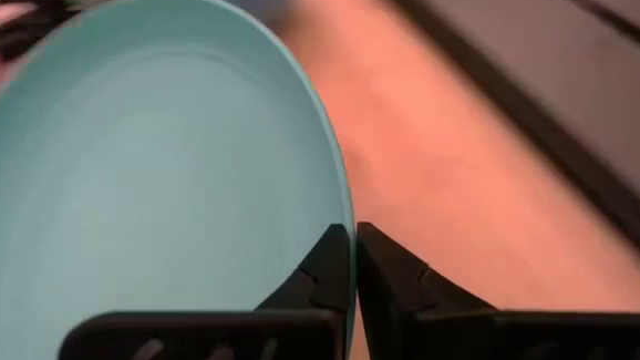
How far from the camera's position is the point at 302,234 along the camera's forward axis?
0.127 m

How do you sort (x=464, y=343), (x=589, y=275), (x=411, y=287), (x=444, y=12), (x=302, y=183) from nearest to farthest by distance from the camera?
(x=464, y=343)
(x=411, y=287)
(x=302, y=183)
(x=589, y=275)
(x=444, y=12)

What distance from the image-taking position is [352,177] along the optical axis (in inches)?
10.90

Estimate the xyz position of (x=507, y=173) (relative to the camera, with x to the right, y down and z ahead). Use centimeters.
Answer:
(13.1, -0.5, 25.2)

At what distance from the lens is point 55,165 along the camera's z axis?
171 mm

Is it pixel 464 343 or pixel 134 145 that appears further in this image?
pixel 134 145

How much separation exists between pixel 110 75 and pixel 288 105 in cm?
9.9

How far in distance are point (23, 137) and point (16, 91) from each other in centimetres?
2.3

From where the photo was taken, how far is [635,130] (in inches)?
9.83

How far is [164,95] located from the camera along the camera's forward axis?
0.159 metres

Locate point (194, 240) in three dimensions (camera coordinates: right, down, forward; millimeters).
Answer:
(-52, 25, 146)

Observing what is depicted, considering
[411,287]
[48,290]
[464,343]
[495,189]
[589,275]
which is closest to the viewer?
[464,343]

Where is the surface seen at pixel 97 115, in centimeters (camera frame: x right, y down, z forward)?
(-10.7, -3.1, 16.9)

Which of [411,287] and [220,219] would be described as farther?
[220,219]

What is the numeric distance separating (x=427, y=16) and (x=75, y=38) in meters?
0.297

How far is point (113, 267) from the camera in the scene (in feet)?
0.507

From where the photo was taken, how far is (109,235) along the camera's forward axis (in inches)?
6.24

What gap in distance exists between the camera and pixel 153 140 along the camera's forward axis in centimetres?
15.9

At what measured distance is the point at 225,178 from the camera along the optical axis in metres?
0.145

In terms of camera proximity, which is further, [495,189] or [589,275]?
[495,189]

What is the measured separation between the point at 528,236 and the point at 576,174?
5.7 cm

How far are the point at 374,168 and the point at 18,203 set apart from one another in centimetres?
21.8

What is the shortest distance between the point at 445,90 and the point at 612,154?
12.2 cm
